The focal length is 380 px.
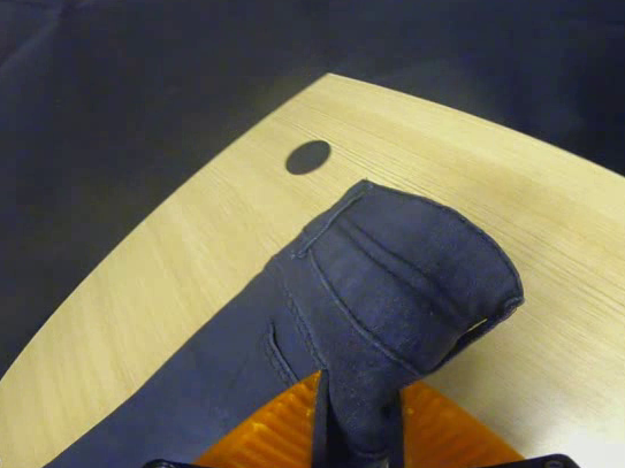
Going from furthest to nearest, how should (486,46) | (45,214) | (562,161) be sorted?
(486,46) → (45,214) → (562,161)

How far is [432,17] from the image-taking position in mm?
492

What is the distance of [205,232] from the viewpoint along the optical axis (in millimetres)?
315

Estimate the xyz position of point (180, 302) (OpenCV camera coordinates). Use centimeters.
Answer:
(-10.5, 6.1, 27.4)

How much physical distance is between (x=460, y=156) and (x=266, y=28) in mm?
317

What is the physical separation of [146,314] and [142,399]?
9.5 centimetres

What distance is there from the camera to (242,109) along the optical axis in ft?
1.53

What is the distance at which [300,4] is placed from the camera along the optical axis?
388 mm

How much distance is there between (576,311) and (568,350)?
0.079 ft

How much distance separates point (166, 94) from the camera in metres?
0.39

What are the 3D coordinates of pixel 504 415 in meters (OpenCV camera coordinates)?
(0.086, 0.097, 0.136)

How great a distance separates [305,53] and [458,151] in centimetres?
30.9

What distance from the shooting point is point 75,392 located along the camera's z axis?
265 millimetres

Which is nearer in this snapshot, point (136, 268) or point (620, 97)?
point (136, 268)

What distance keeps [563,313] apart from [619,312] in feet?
0.11

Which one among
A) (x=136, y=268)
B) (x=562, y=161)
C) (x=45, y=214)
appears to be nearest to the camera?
(x=562, y=161)

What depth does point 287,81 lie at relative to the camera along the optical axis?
1.533 feet

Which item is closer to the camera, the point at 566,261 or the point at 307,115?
the point at 566,261

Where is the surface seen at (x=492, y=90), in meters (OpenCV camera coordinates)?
(0.319, -0.295, 0.564)

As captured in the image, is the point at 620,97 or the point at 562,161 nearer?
the point at 562,161

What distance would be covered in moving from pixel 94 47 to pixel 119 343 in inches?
13.36

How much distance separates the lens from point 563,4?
0.37m

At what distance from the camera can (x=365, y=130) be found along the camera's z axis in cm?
31.8
